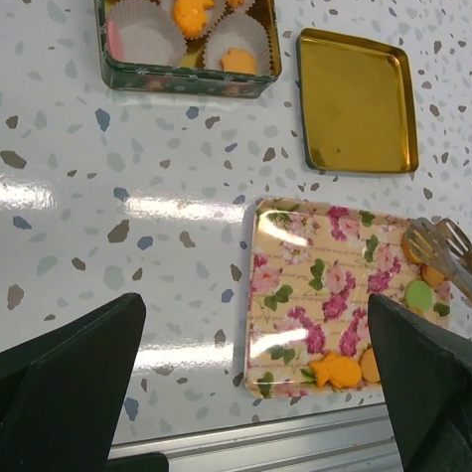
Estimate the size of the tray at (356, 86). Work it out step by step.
Real size ≈ 17.6 cm
Edge pixels: (354, 37), (362, 171)
Size in pixels = √((362 − 354)² + (171 − 37)²) = 134 px
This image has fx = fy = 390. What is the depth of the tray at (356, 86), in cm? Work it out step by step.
Depth = focal length × real size ÷ size in pixels = 390 × 17.6 ÷ 134 = 51.2 cm
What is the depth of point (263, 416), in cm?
41.6
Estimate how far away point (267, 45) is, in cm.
41.7
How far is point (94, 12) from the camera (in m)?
0.37
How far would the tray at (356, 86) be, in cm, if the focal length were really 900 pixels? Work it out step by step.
Depth = focal length × real size ÷ size in pixels = 900 × 17.6 ÷ 134 = 118.2 cm
